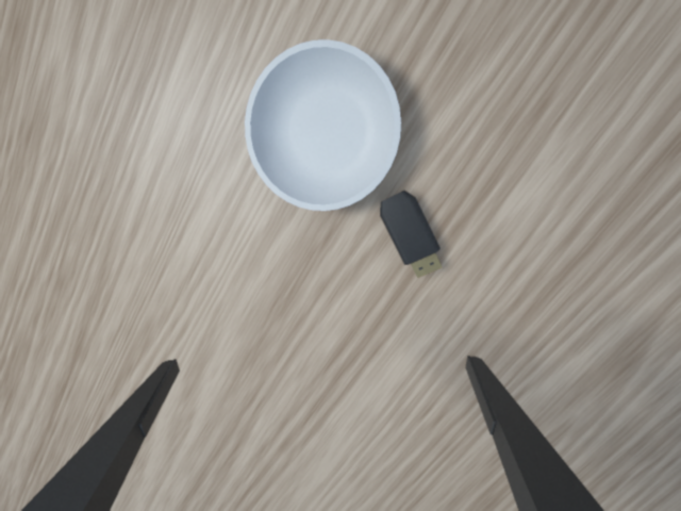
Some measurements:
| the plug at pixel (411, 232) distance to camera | 19.3 cm. |
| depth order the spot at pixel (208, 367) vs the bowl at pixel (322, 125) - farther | The spot at pixel (208, 367). |
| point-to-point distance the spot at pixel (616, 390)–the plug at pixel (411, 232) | 13.5 cm. |
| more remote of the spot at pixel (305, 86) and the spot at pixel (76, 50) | The spot at pixel (76, 50). |
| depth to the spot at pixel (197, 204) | 22.8 cm. |
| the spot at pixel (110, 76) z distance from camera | 22.3 cm. |
